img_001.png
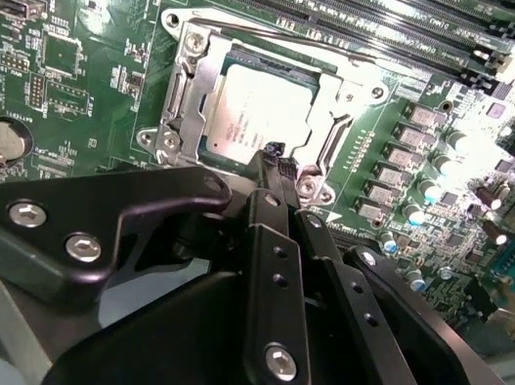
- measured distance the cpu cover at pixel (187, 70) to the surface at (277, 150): 5 centimetres
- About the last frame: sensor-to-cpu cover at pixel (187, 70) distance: 17 centimetres
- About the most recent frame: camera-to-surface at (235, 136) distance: 18 centimetres
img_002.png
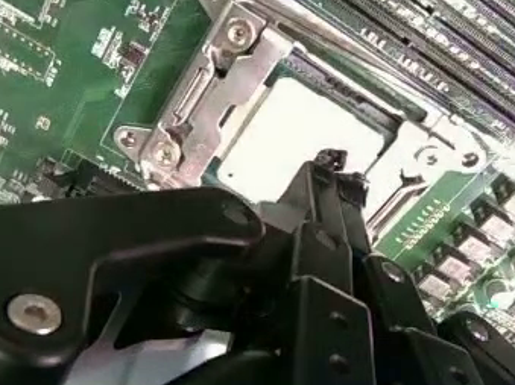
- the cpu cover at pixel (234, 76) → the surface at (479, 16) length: 7 centimetres
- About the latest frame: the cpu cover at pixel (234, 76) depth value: 18 centimetres
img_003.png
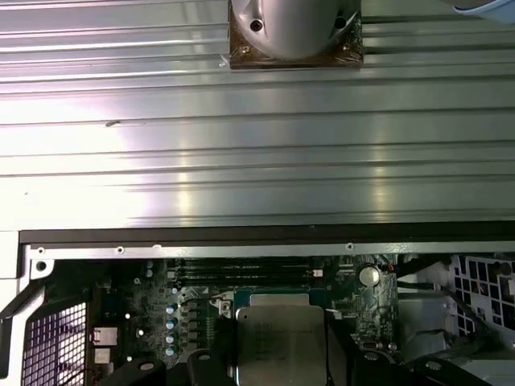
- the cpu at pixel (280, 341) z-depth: 14 centimetres
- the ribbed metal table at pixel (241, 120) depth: 38 centimetres
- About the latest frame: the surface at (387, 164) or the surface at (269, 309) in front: the surface at (269, 309)
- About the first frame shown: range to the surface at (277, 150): 18 centimetres
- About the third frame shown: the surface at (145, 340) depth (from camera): 33 centimetres
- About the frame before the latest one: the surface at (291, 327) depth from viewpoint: 9 centimetres
